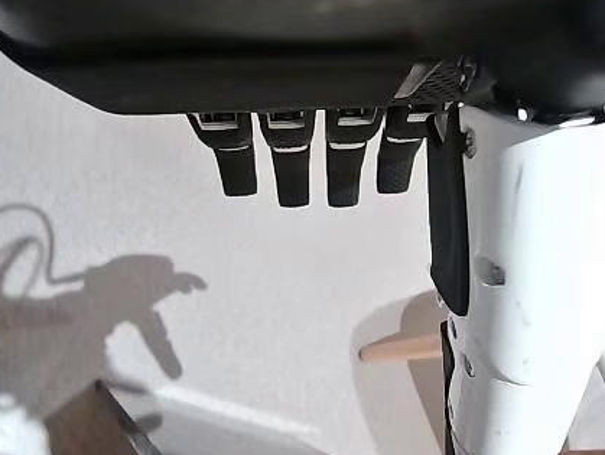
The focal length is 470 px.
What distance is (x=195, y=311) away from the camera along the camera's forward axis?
63.3 centimetres

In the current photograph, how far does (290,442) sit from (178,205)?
0.366 m

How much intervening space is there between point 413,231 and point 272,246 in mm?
332

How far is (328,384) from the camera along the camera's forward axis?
0.704 metres

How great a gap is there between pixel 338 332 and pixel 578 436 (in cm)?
64.1

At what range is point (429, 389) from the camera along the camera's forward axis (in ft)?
2.650

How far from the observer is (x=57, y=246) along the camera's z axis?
22.44 inches

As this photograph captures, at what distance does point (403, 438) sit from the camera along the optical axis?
2.437ft

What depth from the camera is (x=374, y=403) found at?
2.416 feet

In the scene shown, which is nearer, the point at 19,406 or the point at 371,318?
the point at 19,406

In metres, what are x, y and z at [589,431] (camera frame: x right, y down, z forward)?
(0.632, 0.448, 1.007)

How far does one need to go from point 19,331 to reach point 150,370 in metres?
0.150

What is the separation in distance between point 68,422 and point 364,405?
0.414 metres

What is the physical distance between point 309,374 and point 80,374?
310mm

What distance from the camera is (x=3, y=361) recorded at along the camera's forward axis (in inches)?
19.88

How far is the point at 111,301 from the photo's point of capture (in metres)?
0.581

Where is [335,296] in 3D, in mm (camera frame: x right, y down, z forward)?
(55, 115, 770)

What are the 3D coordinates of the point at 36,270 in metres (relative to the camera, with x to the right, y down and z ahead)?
(-0.307, 0.050, 0.549)

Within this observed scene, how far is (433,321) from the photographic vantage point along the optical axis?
87.1cm

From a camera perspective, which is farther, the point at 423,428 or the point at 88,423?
the point at 423,428
